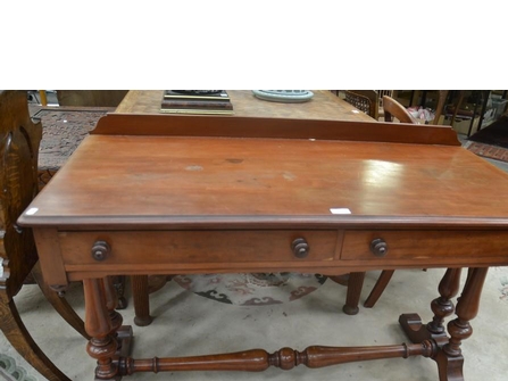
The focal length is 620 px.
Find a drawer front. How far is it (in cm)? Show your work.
Position in the image: (196, 247)
Opposite edges: (61, 249), (334, 245)
Span in pixels = sqrt((334 - 61)^2 + (249 - 245)^2) = 273 px
Physical span: about 62.6 cm
Distance from the camera = focal length * physical span / span in pixels = 620 * 62.6 / 273 = 142.2 cm
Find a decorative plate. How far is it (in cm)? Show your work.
Position in the image: (284, 96)
Opposite edges: (252, 92), (313, 96)
Span in pixels = sqrt((313 - 252)^2 + (96 - 92)^2) = 61 px
Physical span: about 23.2 cm
Distance from the camera = focal length * physical span / span in pixels = 620 * 23.2 / 61 = 235.8 cm
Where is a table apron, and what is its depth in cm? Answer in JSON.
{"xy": [285, 250], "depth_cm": 143.8}
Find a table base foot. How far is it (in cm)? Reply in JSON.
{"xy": [446, 370], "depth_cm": 196.6}
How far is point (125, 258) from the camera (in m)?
1.402
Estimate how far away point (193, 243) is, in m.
1.407
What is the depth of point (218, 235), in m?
1.407
